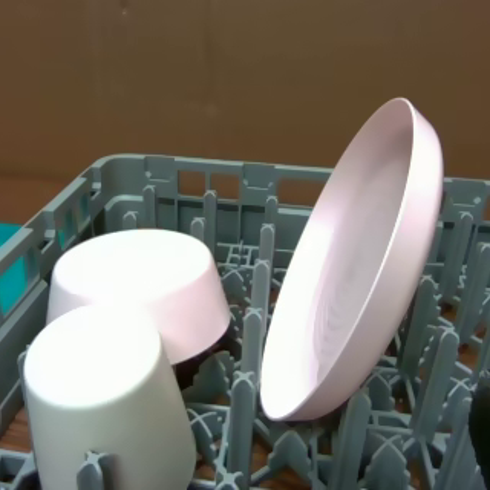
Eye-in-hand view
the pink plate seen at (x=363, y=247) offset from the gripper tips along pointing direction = 20.4 centimeters
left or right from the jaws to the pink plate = right
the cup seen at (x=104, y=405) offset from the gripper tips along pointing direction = 7.0 centimeters
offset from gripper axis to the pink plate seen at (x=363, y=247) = 8.1 centimeters to the right, then 7.8 centimeters down
